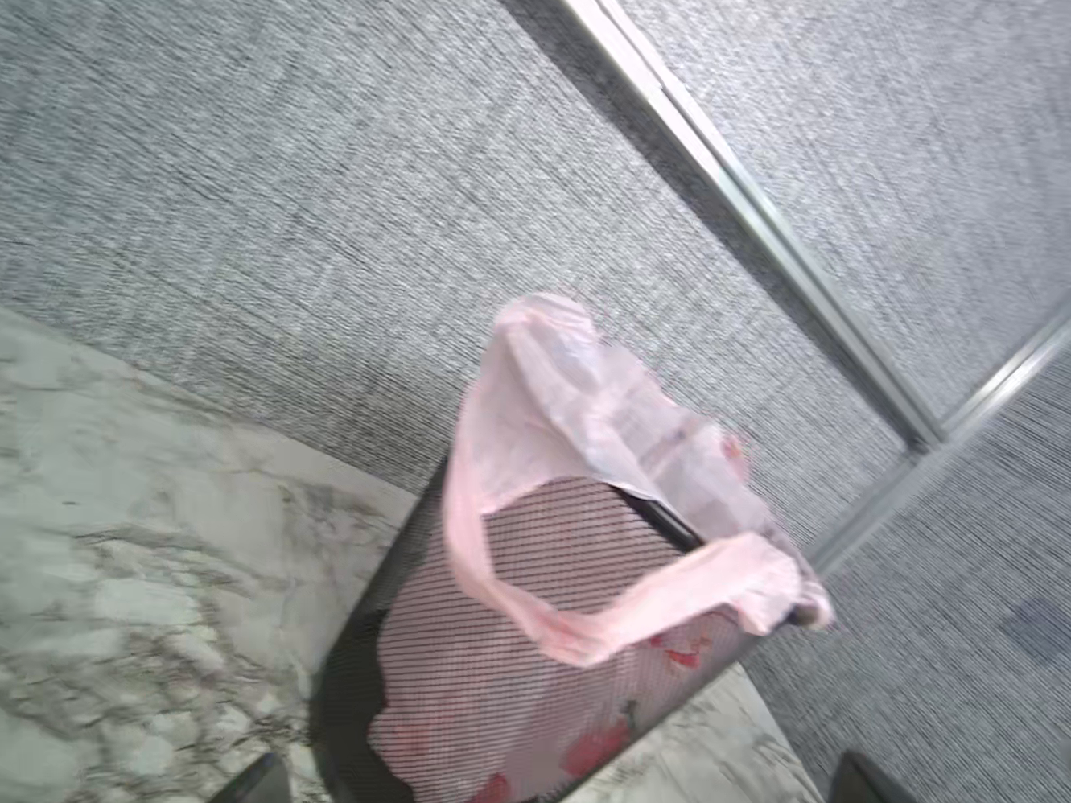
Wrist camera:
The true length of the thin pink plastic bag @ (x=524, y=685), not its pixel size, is 26.8 cm.
